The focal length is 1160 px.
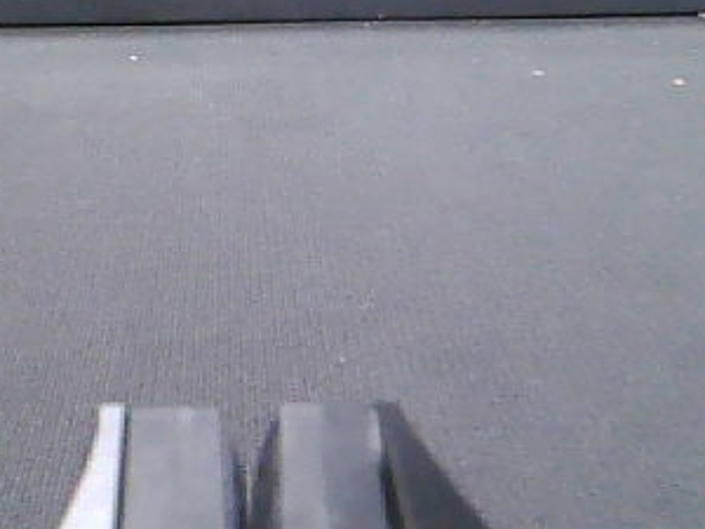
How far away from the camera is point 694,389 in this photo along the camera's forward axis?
44.3 cm

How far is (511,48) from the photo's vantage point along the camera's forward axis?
2.873 feet

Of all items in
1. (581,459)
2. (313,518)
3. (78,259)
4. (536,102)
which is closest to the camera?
(313,518)

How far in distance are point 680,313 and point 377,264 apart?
13.2cm

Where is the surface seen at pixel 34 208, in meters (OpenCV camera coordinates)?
(-0.152, -0.027, 0.545)

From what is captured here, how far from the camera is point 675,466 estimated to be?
0.394 meters

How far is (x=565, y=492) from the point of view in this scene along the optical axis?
38.2cm

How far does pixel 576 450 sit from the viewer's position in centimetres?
40.6

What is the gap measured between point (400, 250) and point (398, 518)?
460 mm

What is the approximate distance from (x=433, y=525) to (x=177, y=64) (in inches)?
30.70

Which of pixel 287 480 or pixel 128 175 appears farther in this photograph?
pixel 128 175

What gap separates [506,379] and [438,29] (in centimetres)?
51.4

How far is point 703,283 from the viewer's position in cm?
52.8

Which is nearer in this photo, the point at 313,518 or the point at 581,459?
the point at 313,518

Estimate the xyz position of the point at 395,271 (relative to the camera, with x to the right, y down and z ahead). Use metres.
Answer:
(0.020, 0.003, 0.534)

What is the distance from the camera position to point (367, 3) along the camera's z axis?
1086mm

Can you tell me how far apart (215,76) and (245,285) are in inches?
13.33

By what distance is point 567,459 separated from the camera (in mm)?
400

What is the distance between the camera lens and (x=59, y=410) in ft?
1.374

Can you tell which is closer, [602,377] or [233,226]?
[602,377]

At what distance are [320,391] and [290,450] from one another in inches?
17.50

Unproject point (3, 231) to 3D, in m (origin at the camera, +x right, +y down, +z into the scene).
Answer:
(-0.156, -0.014, 0.510)

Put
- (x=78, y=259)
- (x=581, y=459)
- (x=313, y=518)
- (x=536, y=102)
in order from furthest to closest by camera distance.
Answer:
(x=536, y=102) > (x=78, y=259) > (x=581, y=459) > (x=313, y=518)
